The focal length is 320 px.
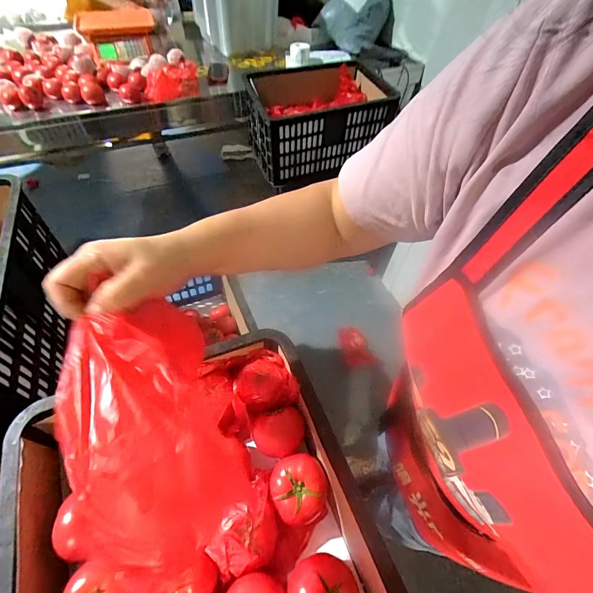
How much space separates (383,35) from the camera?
1.443m

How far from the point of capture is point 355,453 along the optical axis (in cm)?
117.4

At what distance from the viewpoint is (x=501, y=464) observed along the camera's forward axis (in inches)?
8.58

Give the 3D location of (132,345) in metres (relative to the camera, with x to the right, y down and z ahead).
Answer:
(-0.119, 0.036, 0.228)

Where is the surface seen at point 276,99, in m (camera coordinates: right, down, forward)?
(-0.089, -0.876, 1.398)

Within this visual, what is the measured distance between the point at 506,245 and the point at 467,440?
0.482ft

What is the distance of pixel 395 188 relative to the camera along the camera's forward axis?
282 mm

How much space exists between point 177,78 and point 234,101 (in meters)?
0.229

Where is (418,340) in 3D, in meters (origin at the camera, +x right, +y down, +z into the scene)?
(0.110, 0.039, 0.285)

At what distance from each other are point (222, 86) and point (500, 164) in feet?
4.527

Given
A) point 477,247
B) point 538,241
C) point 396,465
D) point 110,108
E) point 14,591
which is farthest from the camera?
point 110,108

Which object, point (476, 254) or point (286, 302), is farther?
point (286, 302)

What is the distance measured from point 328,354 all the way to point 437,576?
795 millimetres

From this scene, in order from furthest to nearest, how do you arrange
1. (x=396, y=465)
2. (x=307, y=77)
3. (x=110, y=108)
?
(x=307, y=77)
(x=110, y=108)
(x=396, y=465)

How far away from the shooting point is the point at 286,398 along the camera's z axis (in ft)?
1.373

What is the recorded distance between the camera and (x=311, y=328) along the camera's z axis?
4.837 ft

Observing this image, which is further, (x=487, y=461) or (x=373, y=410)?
(x=373, y=410)

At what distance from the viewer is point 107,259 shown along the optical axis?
0.250m

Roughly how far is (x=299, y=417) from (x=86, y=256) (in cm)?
29.5

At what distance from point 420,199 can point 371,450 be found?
113.3cm

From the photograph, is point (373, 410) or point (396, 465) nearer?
point (396, 465)

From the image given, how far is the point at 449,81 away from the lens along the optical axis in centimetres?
23.1

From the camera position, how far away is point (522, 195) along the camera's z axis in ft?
0.651
